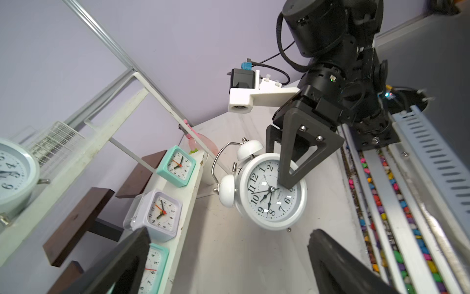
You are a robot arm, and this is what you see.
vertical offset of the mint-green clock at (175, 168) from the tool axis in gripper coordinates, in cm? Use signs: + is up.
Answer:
-10.3
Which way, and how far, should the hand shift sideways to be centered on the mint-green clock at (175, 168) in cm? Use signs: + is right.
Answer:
-11.3
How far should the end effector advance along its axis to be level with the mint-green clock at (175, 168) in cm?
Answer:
21.5
